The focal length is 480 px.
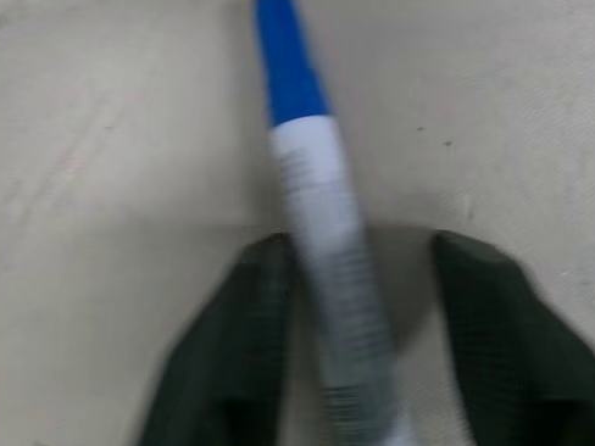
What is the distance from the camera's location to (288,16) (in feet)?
0.36

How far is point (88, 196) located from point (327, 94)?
58 mm

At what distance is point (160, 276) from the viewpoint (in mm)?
104

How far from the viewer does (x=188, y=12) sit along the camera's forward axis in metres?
0.11

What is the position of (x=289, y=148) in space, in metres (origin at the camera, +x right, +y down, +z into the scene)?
(-0.002, -0.015, 0.093)

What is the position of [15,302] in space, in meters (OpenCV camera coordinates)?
(-0.062, 0.018, 0.108)

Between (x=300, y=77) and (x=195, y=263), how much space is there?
1.85 inches

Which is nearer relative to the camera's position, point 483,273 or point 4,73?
point 483,273

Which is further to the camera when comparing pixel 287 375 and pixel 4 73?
pixel 4 73

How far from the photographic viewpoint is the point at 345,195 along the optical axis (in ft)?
0.30

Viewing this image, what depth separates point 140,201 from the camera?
10.7 centimetres

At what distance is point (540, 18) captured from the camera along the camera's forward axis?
105 millimetres

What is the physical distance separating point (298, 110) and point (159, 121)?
0.03 meters

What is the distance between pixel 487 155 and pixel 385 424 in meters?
0.06

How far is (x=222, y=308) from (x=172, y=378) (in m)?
0.01

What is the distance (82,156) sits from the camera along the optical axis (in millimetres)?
110

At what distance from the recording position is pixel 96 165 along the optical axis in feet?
0.36

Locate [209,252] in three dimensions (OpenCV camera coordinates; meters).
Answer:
(-0.019, 0.006, 0.103)

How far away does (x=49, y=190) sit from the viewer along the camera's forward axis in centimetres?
11.0

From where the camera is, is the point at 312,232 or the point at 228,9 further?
the point at 228,9
